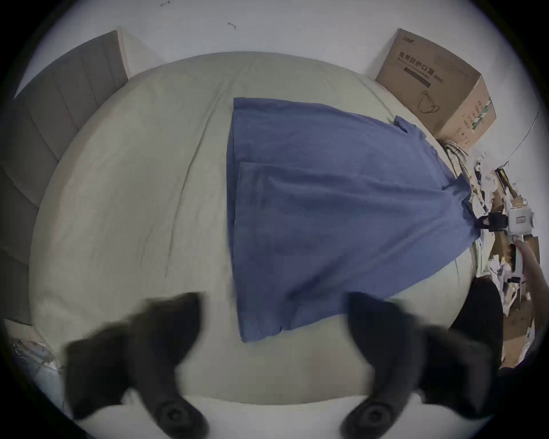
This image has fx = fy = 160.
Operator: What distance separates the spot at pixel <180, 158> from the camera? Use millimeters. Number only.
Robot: 180
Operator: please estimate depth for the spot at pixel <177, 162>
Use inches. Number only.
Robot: 7.0
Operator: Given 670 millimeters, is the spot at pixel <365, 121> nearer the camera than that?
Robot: yes
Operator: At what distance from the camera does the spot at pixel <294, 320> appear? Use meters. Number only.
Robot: 0.135
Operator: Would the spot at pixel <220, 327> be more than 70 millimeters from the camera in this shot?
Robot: yes
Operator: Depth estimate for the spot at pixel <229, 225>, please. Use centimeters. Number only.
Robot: 15.4
